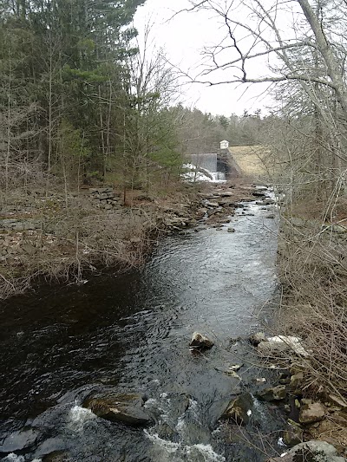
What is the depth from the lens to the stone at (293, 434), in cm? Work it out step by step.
Edge pixels: (291, 424), (291, 446)
True size across the view ≈ 30.3 cm
Size in pixels = 446 - 424 = 22 px
Focal length ≈ 340 px
Depth = focal length · true size / size in pixels = 340 · 30.3 / 22 = 468.3 cm
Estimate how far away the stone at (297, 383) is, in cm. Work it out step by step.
Edge pixels: (298, 372), (294, 391)
True size across the view ≈ 31.4 cm
Size in pixels = √((298 - 294)² + (391 - 372)²) = 19 px
Depth = focal length · true size / size in pixels = 340 · 31.4 / 19 = 561.9 cm
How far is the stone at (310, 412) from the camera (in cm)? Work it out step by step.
Edge pixels: (299, 414), (325, 414)
True size across the view ≈ 36.8 cm
Size in pixels = 325 - 299 = 26 px
Depth = focal length · true size / size in pixels = 340 · 36.8 / 26 = 481.2 cm
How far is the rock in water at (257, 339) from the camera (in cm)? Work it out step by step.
Edge pixels: (250, 343), (265, 334)
True size across the view ≈ 33.6 cm
Size in pixels = √((265 - 250)² + (343 - 334)²) = 17 px
Depth = focal length · true size / size in pixels = 340 · 33.6 / 17 = 672.0 cm
